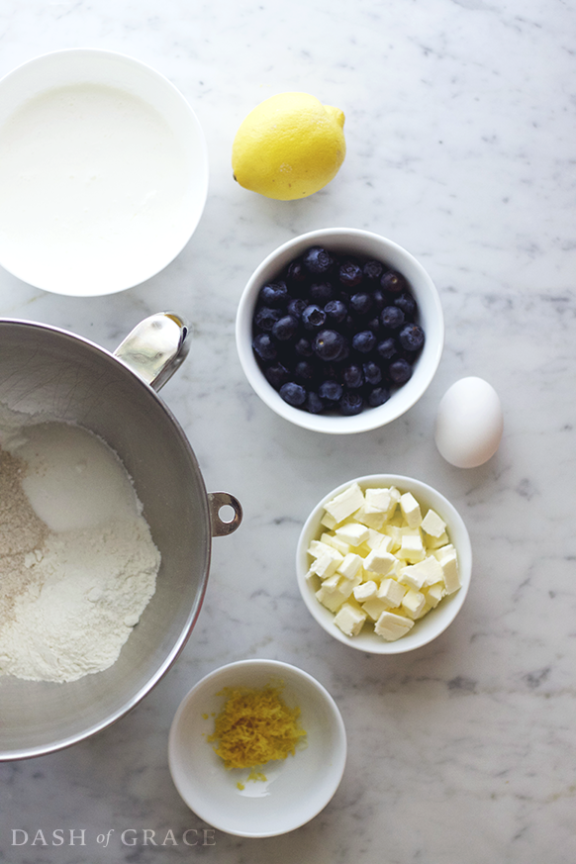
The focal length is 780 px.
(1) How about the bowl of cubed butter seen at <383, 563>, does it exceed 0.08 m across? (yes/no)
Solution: Yes
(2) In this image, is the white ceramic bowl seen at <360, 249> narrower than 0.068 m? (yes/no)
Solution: No
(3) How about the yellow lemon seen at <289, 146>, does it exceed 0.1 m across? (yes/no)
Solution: No
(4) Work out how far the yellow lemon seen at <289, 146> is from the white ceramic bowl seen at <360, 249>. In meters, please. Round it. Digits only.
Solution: 0.08
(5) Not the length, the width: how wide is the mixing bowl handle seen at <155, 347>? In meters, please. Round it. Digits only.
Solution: 0.03
